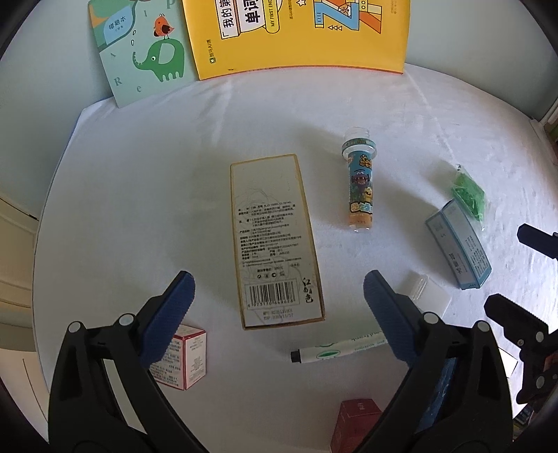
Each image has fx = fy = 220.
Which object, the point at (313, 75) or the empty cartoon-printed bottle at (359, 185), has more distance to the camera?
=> the point at (313, 75)
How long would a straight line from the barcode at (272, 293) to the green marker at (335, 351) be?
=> ~7.3 centimeters
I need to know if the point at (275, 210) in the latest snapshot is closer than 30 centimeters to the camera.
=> yes
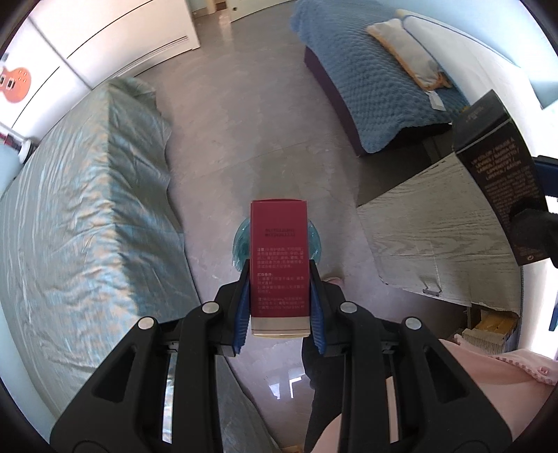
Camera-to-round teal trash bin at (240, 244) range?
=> ~58.4 centimeters
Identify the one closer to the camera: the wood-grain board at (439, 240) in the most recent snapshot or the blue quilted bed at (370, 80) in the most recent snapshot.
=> the wood-grain board
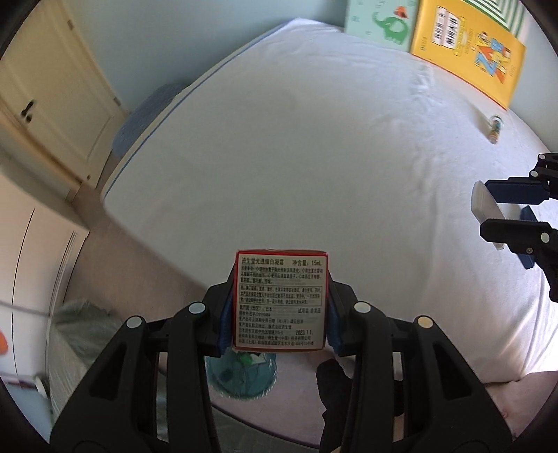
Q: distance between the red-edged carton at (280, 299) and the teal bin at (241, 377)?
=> ~79.1 centimeters
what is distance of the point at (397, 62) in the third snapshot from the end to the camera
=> ~23.4 centimeters
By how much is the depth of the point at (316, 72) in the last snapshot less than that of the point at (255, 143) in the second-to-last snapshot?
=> 59.0 centimeters
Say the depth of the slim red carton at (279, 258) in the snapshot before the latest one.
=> ~9.7 centimeters
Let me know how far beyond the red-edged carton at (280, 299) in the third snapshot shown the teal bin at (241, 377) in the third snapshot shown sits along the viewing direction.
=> ~54.1 centimeters
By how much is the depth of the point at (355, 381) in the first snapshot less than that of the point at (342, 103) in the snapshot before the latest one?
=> 64.4 centimeters
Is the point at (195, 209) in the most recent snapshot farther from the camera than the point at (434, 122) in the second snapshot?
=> no
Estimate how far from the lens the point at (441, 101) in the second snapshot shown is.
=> ~42.3 centimeters
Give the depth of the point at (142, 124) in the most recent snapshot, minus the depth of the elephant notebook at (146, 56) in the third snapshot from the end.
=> 50.9 centimeters
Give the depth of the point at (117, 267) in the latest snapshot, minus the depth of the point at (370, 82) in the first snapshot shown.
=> 70.8 centimeters
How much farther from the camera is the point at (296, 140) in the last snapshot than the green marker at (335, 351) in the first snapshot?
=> 10.5 centimeters
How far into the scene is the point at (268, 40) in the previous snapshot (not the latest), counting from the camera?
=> ~100.5 centimeters
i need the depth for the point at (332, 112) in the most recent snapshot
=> ~25.1 centimeters
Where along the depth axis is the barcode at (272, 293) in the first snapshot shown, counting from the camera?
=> ~11.5 centimeters
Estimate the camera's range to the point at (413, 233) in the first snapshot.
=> ~16.6 centimeters
